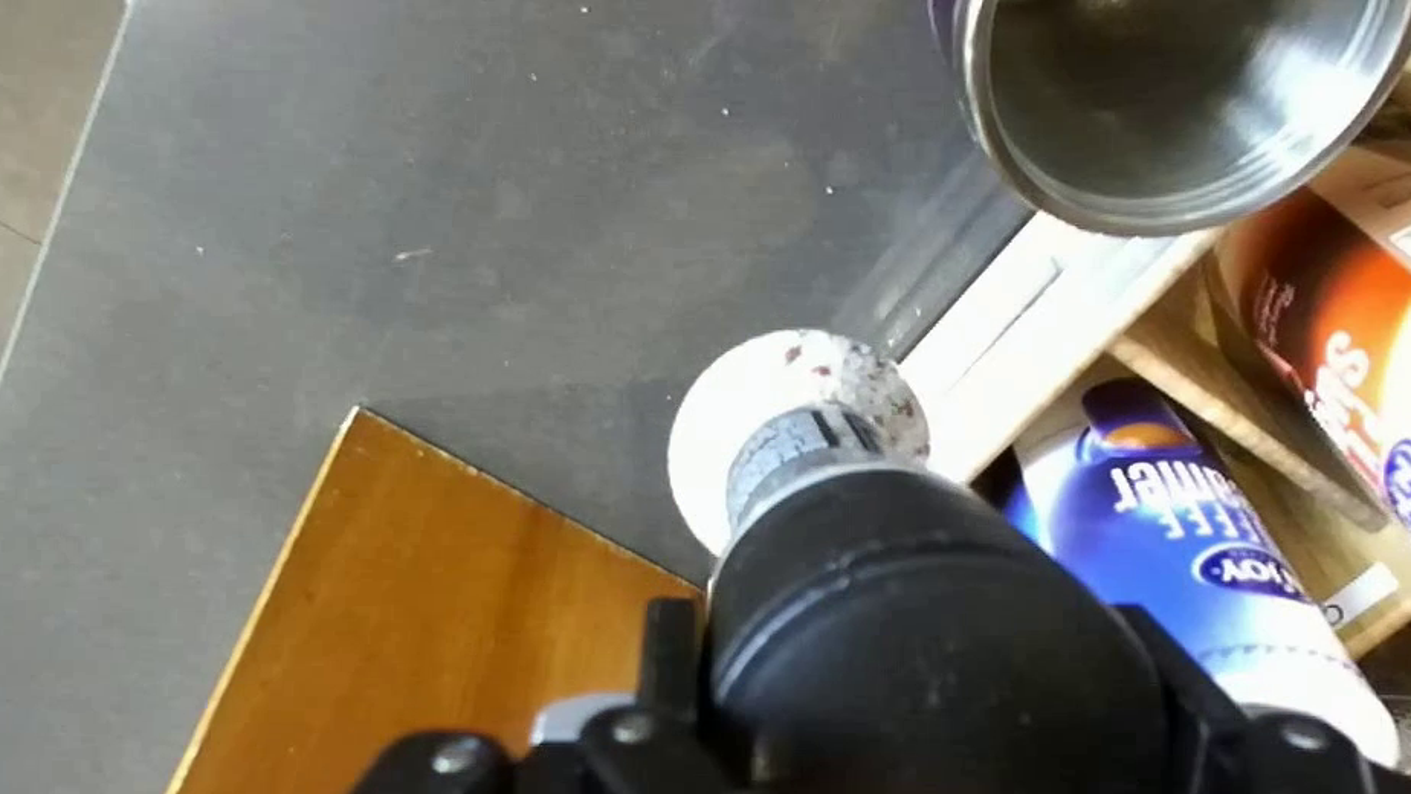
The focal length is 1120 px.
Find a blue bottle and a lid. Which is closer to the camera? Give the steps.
Blue bottle: at (1164, 532), depth ≈ 31.6 cm
Lid: at (927, 610), depth ≈ 12.8 cm
Comparison: 12.8 < 31.6
Answer: lid
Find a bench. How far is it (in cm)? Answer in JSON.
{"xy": [454, 277], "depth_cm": 41.0}
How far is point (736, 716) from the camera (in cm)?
13.1
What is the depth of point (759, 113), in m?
0.37
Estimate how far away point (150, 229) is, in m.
0.40
